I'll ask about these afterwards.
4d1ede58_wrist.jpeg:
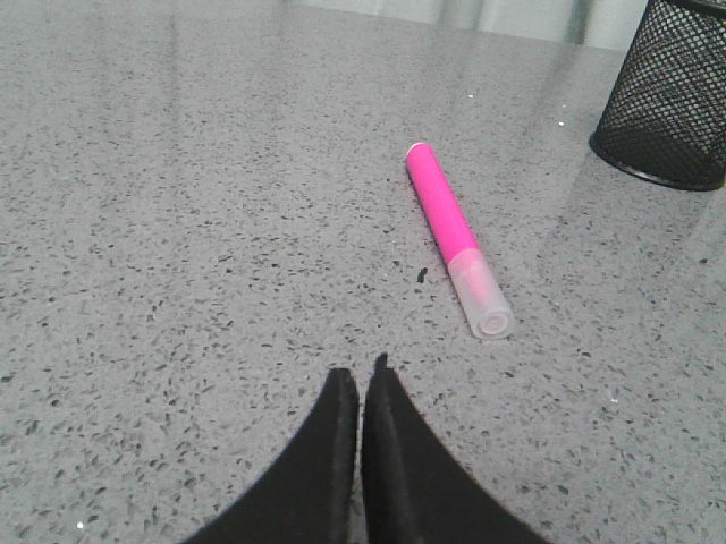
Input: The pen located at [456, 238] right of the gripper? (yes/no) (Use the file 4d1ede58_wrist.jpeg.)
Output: Yes
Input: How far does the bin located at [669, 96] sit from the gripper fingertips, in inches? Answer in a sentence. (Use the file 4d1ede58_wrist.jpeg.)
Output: From the end effector fingertips to the bin located at [669, 96] it is 11.3 in.
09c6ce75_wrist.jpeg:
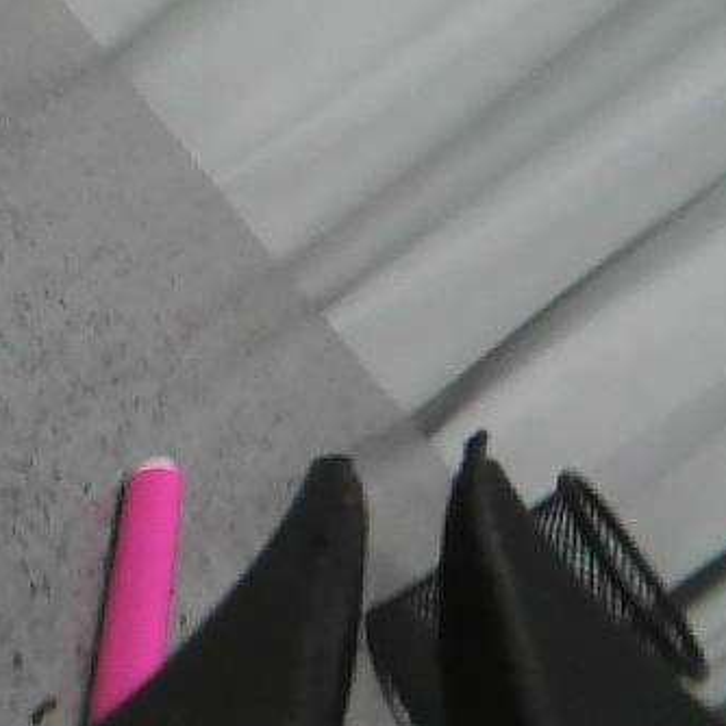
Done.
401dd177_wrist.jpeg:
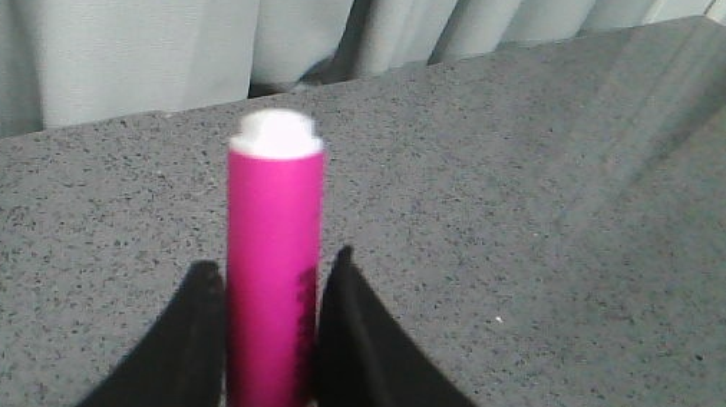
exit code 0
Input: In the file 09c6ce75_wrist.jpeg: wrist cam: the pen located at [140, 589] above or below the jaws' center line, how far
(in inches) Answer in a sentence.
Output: In the tool frame, the up-or-down offset from the tool line to the pen located at [140, 589] is 4.2 in down.
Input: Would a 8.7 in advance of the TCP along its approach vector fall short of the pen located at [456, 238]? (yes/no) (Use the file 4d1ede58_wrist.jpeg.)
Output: No
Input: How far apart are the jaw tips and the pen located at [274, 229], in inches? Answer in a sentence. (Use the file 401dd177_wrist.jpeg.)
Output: The pen located at [274, 229] sits 1.1 in from the gripper's fingertips.
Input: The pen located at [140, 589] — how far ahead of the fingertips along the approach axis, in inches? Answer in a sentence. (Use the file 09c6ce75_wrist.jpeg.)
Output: Projected onto the approach axis, the distance from the fingertips to the pen located at [140, 589] comes to 4.9 in.
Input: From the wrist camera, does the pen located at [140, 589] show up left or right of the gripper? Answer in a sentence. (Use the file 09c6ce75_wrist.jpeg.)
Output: For alignment with the pen located at [140, 589], the direction of travel is left.
